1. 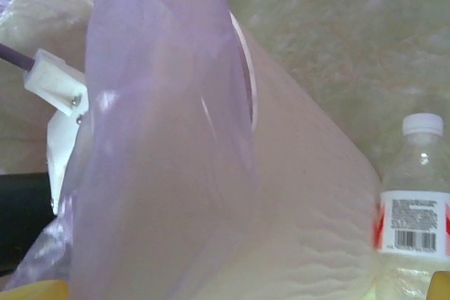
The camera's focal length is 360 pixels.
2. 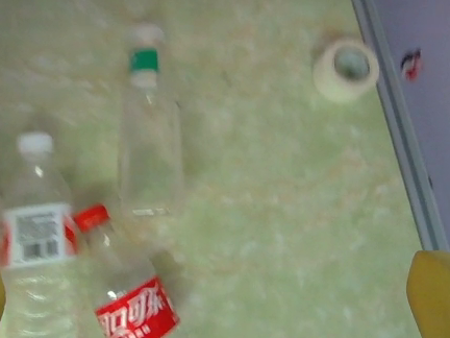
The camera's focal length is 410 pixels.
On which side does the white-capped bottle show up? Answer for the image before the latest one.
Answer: Right.
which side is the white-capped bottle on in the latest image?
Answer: Left.
